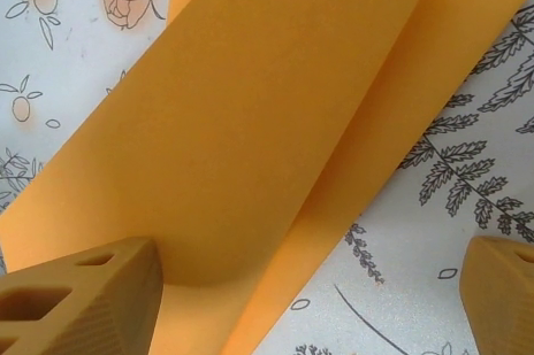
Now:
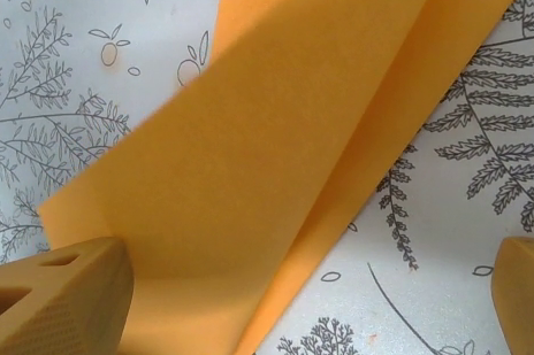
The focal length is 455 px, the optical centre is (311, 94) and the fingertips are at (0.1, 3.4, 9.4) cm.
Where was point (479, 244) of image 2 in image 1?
[440, 247]
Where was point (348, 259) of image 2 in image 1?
[314, 284]
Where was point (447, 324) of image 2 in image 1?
[422, 331]
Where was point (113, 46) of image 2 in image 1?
[24, 100]
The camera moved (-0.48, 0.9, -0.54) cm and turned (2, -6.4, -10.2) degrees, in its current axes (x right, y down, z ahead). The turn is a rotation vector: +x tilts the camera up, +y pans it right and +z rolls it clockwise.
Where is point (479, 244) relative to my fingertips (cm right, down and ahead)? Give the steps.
Match in image 1: (440, 247)
Lens distortion: small
With the camera's turn undone = (440, 247) rotated by (-2, 6.4, 10.2) degrees = (466, 297)
Disparity in y = 297 − 244 = 53 px
Pixels from centre = 297 − 94 = 203 px
Depth = (focal length × move down − pixels from centre × move ahead) / disparity = (455 × 0.9 − 203 × (-0.54)) / 53 = (409.5 − (-109.62)) / 53 = 519.12 / 53 = 9.8 cm
Right of the camera = (x − centre x) × depth / focal length = (479 − 311) × 9.8 / 455 = 3.6 cm
Down from the camera = (y − centre y) × depth / focal length = (244 − 94) × 9.8 / 455 = 3.2 cm
Offset = (right, down, depth) − fingertips = (3.6, 3.2, 9.8) − (0.1, 3.4, 9.4) = (3.5, -0.2, 0.4) cm
Is that point where the fingertips would close? maybe
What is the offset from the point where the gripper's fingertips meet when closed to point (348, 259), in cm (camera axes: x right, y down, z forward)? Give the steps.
Match in image 1: (314, 284)
Lens distortion: small
With the camera's turn undone = (314, 284) rotated by (-2, 6.4, 10.2) degrees = (329, 305)
Disparity in y = 305 − 259 = 46 px
Pixels from centre = 305 − 94 = 211 px
Depth = (focal length × move down − pixels from centre × move ahead) / disparity = (455 × 0.9 − 211 × (-0.54)) / 46 = (409.5 − (-113.94)) / 46 = 523.44 / 46 = 11.4 cm
Right of the camera = (x − centre x) × depth / focal length = (348 − 311) × 11.4 / 455 = 0.9 cm
Down from the camera = (y − centre y) × depth / focal length = (259 − 94) × 11.4 / 455 = 4.1 cm
Offset = (right, down, depth) − fingertips = (0.9, 4.1, 11.4) − (0.1, 3.4, 9.4) = (0.8, 0.7, 2.0) cm
Is that point where the fingertips would close? no
